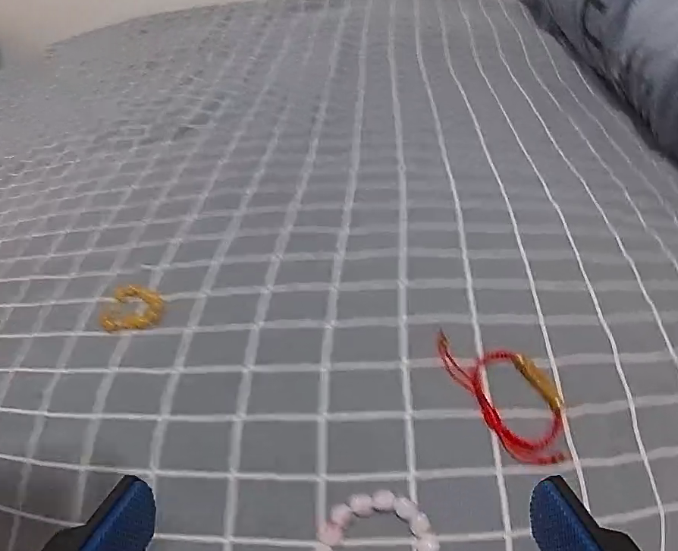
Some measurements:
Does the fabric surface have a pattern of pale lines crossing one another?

Yes, it does.

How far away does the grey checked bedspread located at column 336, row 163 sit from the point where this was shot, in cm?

~49.6 centimeters

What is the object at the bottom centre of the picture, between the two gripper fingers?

A pale beaded bracelet

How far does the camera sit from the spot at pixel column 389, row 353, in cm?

~29.4 centimeters

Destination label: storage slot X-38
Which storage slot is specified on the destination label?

The destination label specifies storage slot X-38.

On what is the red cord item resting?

The red cord item is resting on a grey fabric with a white grid pattern.

